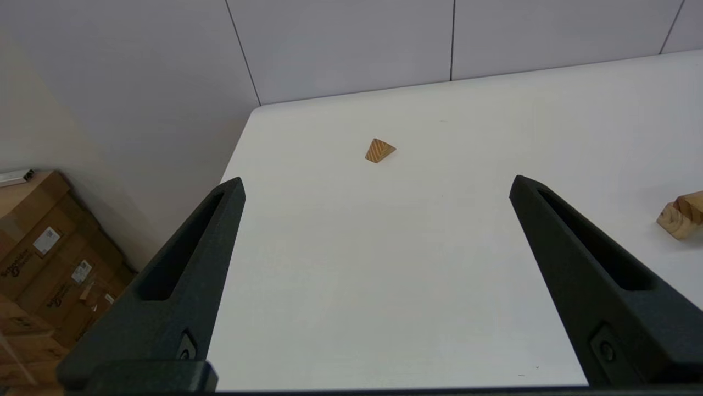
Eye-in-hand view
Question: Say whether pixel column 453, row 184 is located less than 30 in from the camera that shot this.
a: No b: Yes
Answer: b

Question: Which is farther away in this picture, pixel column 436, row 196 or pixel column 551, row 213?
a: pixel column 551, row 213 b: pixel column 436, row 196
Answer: b

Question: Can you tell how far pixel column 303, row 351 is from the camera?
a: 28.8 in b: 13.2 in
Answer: b

